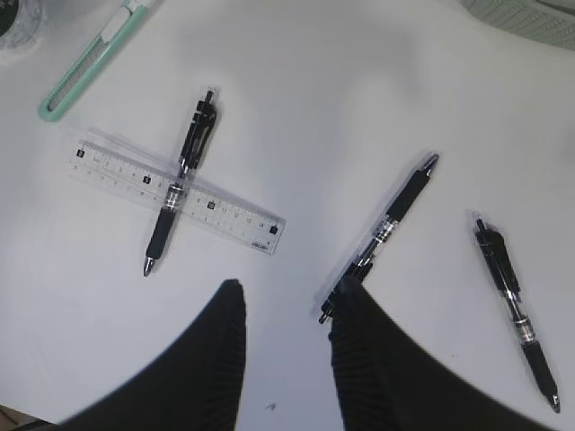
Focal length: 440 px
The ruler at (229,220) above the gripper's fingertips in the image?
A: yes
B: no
A
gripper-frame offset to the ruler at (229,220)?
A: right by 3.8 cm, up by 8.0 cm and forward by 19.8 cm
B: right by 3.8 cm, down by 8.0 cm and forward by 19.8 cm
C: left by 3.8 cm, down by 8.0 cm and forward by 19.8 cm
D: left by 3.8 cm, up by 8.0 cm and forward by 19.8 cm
C
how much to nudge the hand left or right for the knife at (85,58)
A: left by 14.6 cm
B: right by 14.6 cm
A
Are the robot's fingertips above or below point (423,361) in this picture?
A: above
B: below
A
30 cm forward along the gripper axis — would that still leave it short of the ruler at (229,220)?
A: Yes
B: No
B
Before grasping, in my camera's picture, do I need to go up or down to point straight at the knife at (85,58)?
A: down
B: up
B
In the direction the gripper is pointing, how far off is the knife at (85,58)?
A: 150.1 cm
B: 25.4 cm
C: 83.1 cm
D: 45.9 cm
B
